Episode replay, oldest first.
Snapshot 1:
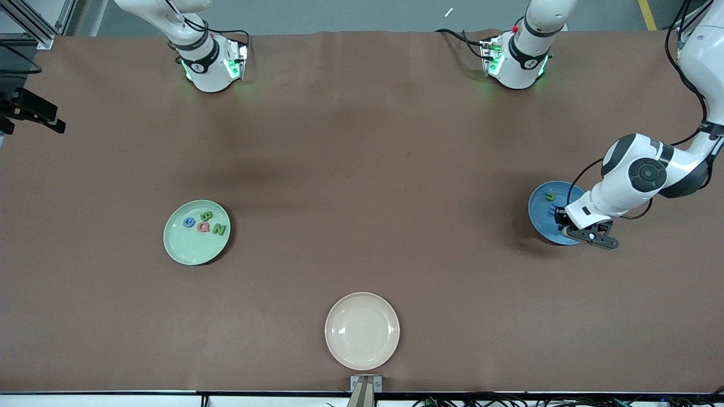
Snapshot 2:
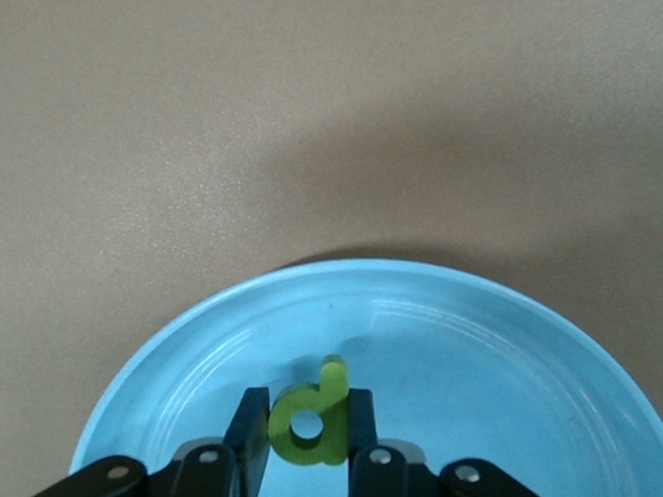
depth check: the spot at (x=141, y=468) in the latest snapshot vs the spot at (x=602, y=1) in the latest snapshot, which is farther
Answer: The spot at (x=602, y=1) in the latest snapshot.
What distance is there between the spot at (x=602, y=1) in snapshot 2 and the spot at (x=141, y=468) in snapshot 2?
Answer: 18.5 cm.
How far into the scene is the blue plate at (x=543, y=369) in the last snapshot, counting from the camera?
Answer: 16.3 cm.
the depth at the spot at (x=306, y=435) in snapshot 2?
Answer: 16.8 cm.
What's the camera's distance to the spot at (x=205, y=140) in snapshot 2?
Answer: 17.2 cm.
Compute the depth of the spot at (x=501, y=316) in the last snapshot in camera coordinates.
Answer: 15.5 cm.
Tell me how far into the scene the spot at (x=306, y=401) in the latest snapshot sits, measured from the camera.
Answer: 15.0 cm.
